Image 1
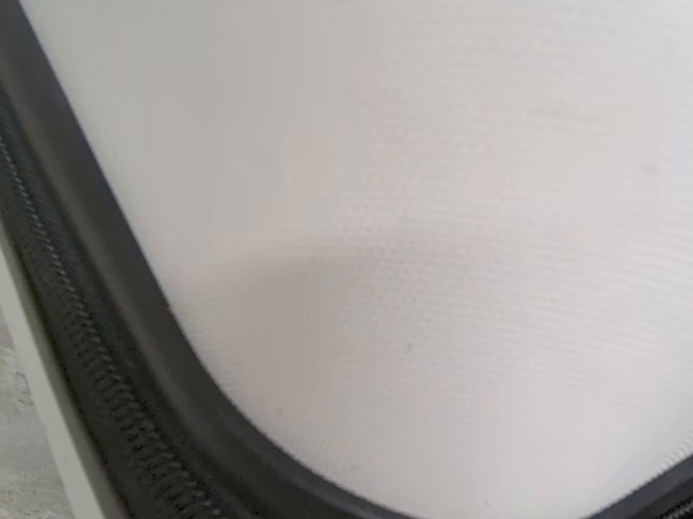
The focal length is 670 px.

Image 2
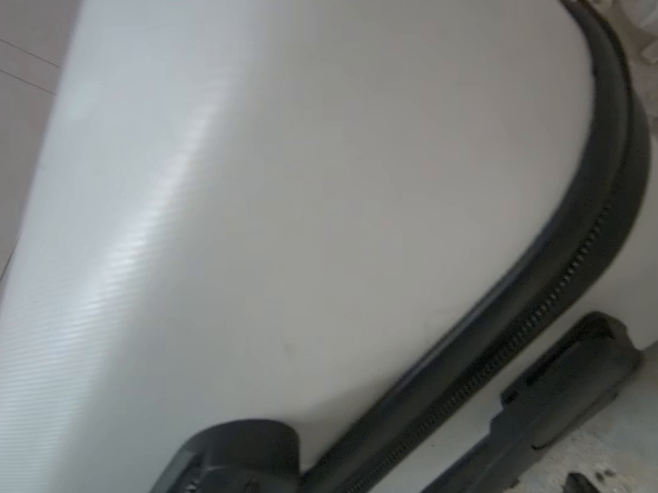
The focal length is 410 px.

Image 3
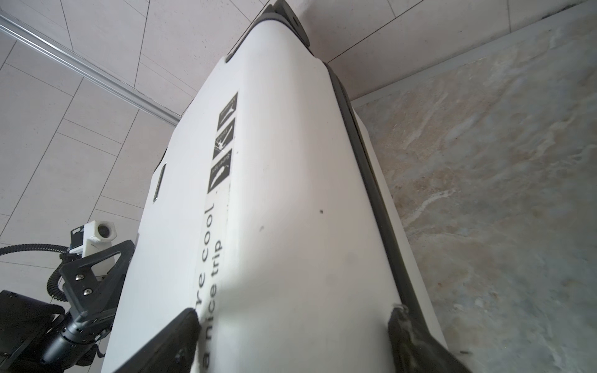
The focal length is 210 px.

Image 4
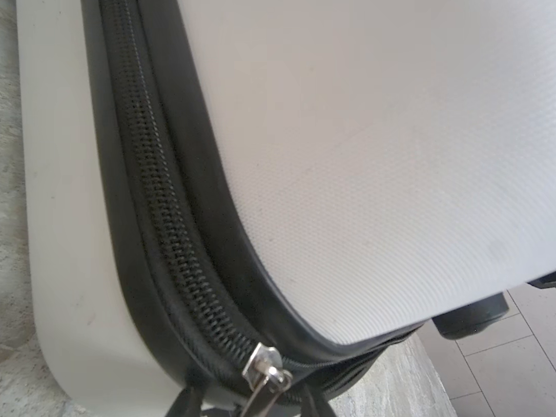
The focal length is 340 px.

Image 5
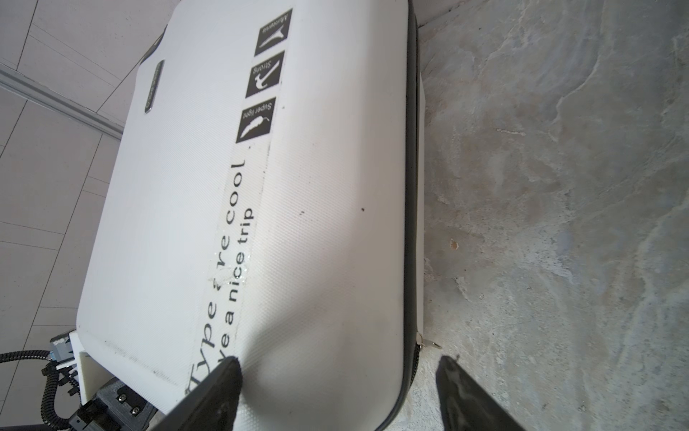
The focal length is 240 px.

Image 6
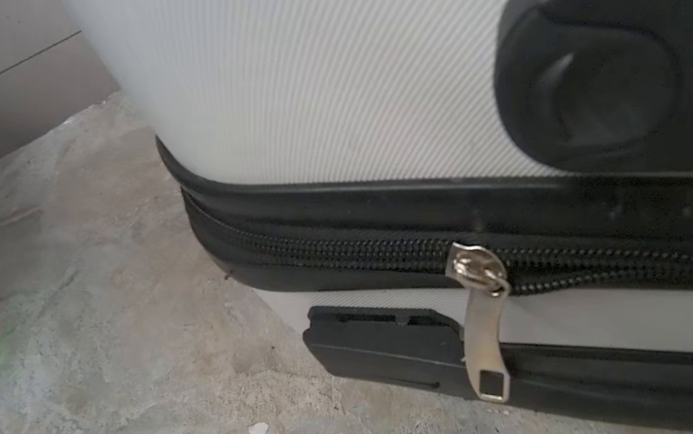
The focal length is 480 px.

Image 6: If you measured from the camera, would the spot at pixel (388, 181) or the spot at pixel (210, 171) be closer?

The spot at pixel (388, 181) is closer.

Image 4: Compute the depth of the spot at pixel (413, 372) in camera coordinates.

Maybe 0.539 meters.

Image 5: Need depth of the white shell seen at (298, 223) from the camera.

Approximately 0.106 meters.

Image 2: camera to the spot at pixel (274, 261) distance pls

Approximately 0.091 meters.

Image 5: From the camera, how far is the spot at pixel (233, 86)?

Maybe 0.152 meters.

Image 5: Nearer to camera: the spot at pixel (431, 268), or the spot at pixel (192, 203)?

Pretty sure it's the spot at pixel (192, 203).

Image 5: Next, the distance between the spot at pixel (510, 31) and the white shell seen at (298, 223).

~0.363 meters

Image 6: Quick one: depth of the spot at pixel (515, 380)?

About 0.130 meters.

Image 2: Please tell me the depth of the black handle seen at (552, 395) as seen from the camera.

It's 0.120 meters away.

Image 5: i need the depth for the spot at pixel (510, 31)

The depth is 0.287 meters.

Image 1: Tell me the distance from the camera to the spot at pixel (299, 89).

The depth is 0.069 meters.

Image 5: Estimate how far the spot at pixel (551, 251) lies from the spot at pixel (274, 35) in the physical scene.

roughly 0.272 meters

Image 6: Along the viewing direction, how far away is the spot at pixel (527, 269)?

The depth is 0.103 meters.

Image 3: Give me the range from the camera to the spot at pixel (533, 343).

Maybe 0.156 meters.

